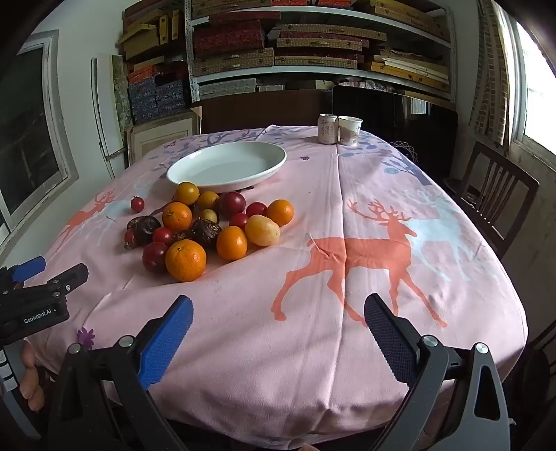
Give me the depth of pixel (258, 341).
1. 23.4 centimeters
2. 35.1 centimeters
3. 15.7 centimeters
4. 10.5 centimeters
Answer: 3
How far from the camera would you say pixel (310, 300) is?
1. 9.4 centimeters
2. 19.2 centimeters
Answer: 2
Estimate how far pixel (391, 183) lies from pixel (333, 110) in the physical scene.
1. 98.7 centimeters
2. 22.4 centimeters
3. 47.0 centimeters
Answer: 1
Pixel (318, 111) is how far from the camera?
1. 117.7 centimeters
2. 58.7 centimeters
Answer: 1
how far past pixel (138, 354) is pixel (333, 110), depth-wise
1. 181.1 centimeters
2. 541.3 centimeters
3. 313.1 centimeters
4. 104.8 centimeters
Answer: 4
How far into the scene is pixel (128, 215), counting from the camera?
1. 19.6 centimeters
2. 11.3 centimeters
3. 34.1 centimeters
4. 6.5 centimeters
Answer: 3
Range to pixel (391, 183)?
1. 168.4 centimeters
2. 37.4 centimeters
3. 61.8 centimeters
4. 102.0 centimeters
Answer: 2
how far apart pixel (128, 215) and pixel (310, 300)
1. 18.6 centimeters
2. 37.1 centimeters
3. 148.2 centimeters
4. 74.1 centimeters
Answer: 2
